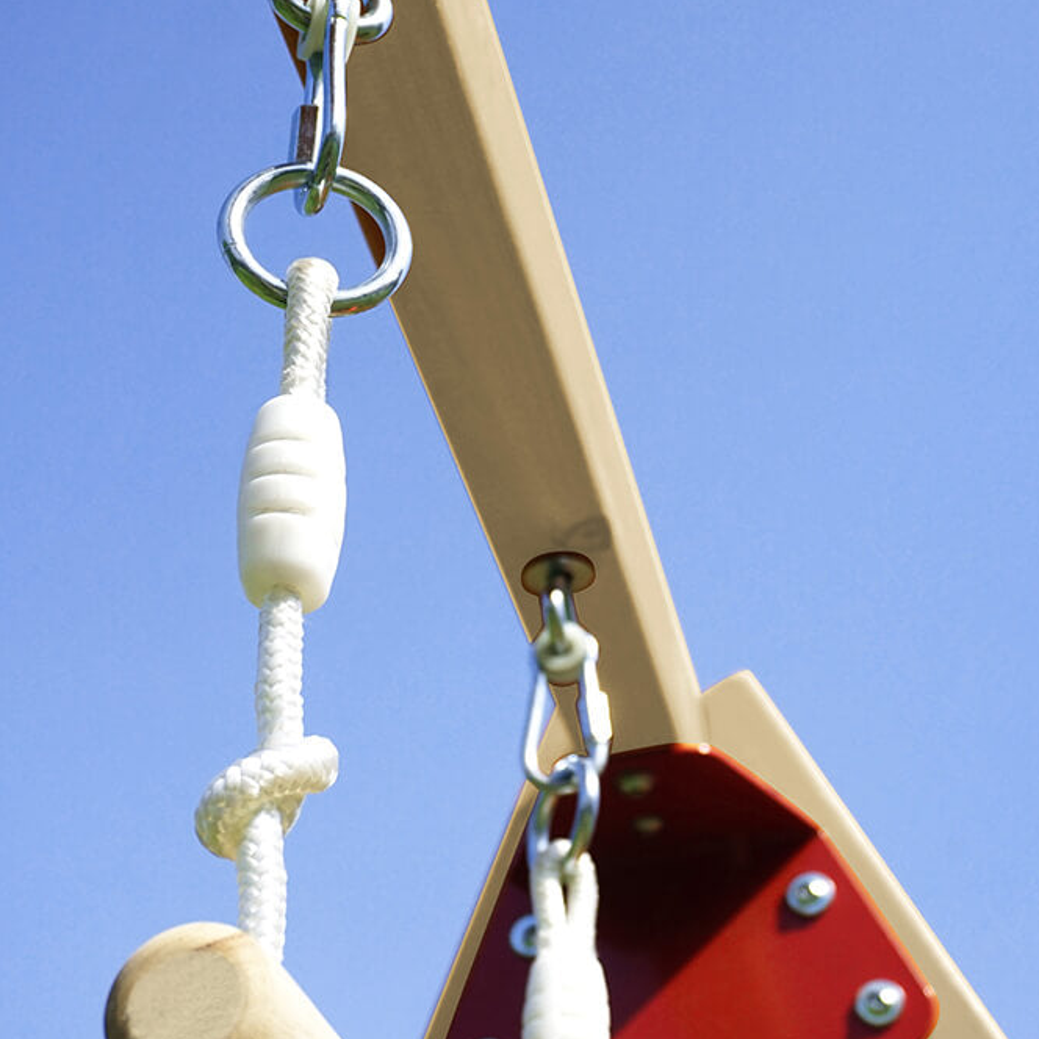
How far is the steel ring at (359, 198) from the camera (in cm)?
50.5
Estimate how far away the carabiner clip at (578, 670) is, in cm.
63.8
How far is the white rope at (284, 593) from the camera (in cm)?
40.1
